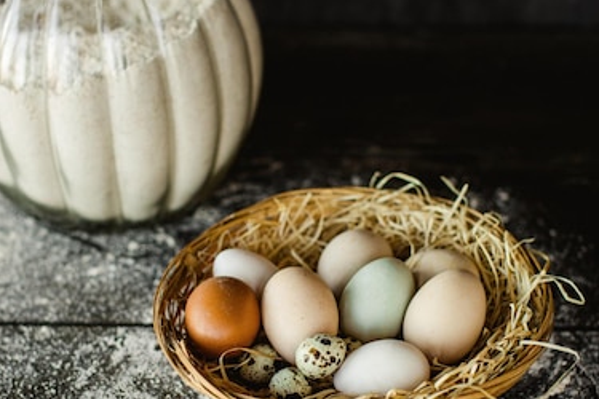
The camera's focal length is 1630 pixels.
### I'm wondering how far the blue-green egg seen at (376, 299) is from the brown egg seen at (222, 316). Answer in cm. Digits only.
9.6

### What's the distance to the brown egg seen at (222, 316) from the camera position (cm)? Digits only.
97.8

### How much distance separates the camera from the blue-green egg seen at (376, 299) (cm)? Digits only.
99.8

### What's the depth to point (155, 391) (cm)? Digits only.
102.3

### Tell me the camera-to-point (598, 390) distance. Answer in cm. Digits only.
102.1

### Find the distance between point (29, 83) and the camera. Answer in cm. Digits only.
107.1

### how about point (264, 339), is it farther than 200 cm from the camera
no

